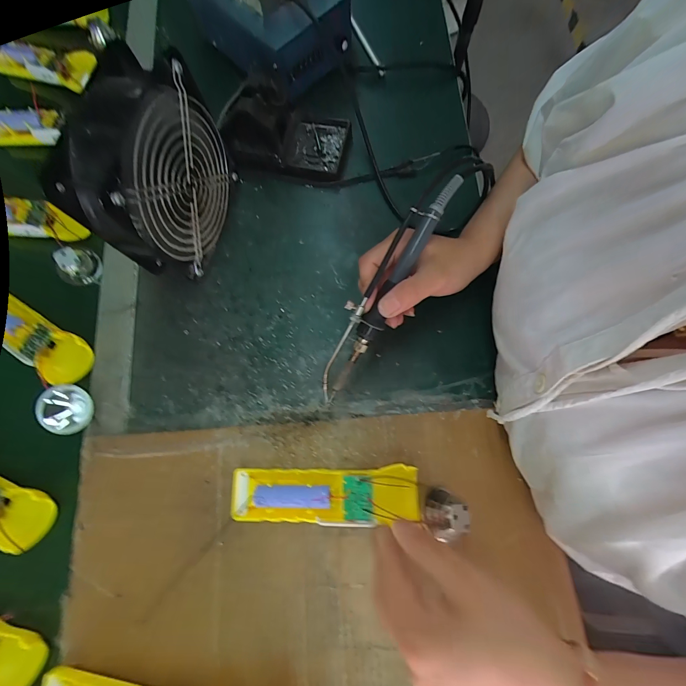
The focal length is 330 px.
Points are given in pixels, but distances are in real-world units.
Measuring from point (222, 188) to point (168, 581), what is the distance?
0.371 m

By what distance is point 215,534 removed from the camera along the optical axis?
0.297m

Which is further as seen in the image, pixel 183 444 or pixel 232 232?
pixel 232 232

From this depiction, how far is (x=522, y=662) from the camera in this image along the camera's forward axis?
0.546 ft

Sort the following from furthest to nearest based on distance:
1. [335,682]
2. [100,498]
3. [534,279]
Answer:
1. [100,498]
2. [335,682]
3. [534,279]

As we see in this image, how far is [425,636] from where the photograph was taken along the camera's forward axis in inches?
7.23

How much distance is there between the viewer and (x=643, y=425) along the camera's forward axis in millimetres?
172

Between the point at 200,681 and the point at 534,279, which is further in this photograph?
the point at 200,681

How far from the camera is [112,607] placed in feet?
0.932

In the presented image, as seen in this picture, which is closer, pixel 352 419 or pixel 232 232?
pixel 352 419

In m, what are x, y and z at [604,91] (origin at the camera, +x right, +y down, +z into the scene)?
(0.137, -0.132, 0.173)

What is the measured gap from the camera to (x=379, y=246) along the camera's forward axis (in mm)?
271

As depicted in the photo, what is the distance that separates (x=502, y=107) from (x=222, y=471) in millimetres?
1289

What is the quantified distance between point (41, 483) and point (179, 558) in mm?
174

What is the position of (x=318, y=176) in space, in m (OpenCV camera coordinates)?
(-0.027, -0.184, 0.366)

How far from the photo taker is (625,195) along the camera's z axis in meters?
0.185

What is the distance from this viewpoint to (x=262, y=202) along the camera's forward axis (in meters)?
0.367

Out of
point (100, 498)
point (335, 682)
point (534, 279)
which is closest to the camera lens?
point (534, 279)

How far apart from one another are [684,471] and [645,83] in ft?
0.619

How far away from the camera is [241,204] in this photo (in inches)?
14.35

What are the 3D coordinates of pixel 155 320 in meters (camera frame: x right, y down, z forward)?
(-0.197, -0.023, 0.347)

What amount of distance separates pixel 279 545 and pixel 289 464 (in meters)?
0.068

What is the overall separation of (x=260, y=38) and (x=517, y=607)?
0.466m
